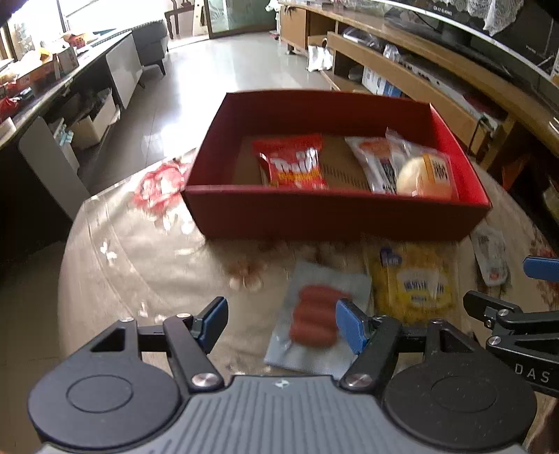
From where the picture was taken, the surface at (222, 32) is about 73 inches away.
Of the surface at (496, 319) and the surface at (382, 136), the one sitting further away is the surface at (382, 136).
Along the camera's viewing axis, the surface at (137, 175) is 12 inches out.
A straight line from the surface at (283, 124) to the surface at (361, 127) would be 4 inches long.
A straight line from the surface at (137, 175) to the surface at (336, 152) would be 11 inches long.
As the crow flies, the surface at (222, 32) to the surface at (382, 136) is 99 inches.
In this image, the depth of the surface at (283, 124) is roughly 13 inches.
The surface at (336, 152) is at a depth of 13 inches.
